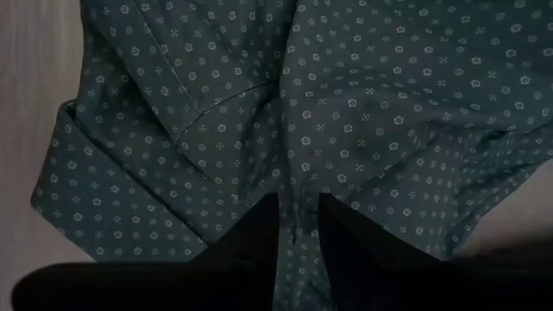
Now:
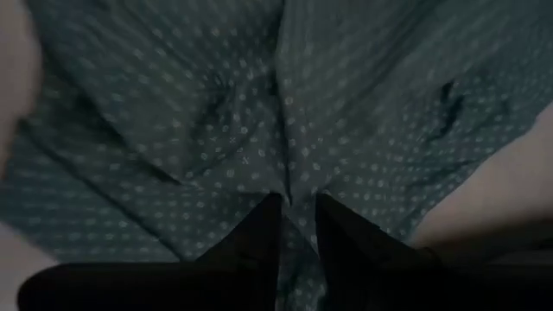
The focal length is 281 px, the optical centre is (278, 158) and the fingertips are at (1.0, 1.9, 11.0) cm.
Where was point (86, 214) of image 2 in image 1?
[132, 211]
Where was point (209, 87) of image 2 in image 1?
[258, 84]
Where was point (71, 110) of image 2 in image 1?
[118, 96]
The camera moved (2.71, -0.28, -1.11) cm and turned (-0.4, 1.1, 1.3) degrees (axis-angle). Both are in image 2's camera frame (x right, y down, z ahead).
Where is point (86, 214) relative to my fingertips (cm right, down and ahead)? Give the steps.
Same point in image 1: (132, 211)
Lens distortion: small
With the camera's turn undone = (132, 211) rotated by (0.4, -1.1, -1.3) degrees = (127, 213)
Shift in x = 127 - 86 = 41 px
Pixels from centre = 127 - 278 = -151 px
Depth = (focal length * move right - pixels from centre * move ahead) / shift = (281 * 2.71 - (-151) * (-1.11)) / 41 = (761.51 - 167.61) / 41 = 593.9 / 41 = 14.5 cm
Right of the camera ~ -10.1 cm
Down from the camera ~ 2.9 cm
From the fingertips = (right, down, depth) - fingertips = (-10.1, 2.9, 14.5) - (1.0, 1.9, 11.0) = (-11.1, 1.0, 3.5) cm
If I closed now, would that point be between the fingertips? no
